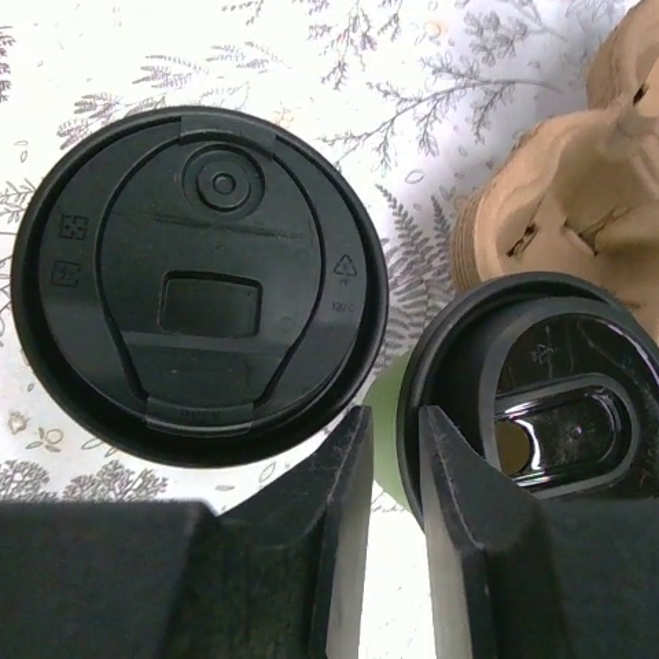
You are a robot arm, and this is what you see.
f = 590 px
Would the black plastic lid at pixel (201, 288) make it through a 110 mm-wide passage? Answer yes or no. Yes
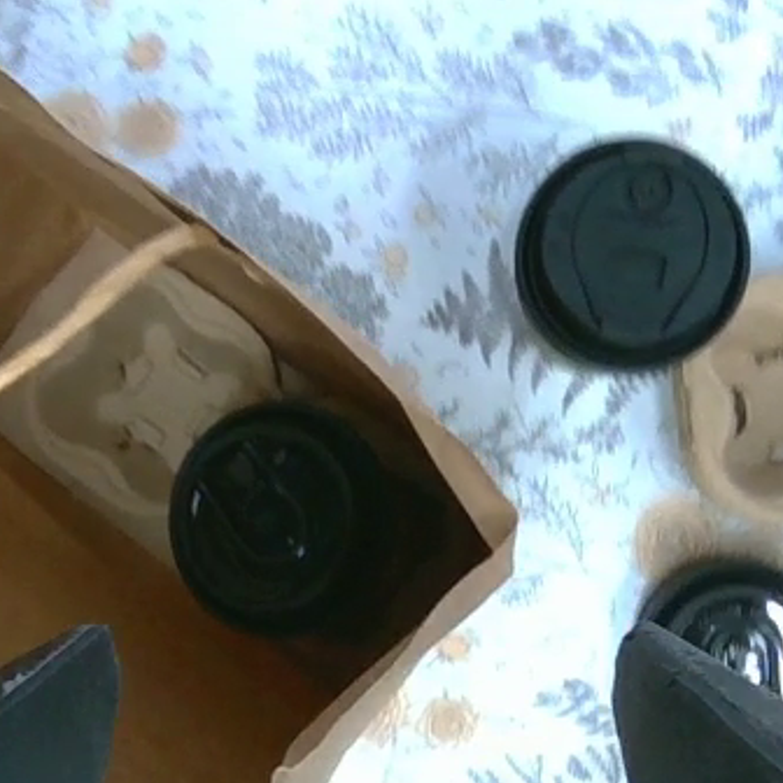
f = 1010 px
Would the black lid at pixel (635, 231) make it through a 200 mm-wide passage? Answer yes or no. Yes
